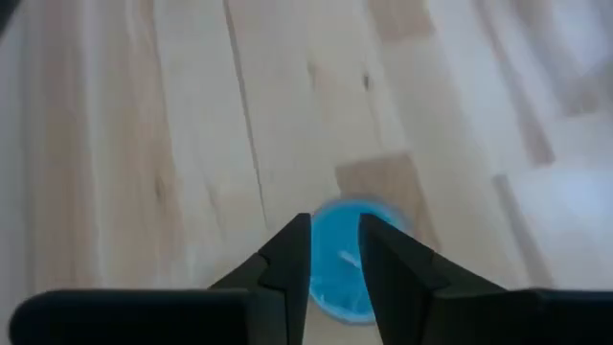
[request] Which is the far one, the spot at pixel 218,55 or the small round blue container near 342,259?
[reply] It's the spot at pixel 218,55.
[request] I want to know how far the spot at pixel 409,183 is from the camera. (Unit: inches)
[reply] Close to 7.3 in.
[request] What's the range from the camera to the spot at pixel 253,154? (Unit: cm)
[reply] 18.4 cm or so.
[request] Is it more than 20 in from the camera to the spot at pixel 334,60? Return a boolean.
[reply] false
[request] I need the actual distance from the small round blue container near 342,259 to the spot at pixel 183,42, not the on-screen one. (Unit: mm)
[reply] Around 167 mm.
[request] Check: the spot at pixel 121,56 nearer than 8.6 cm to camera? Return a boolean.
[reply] false
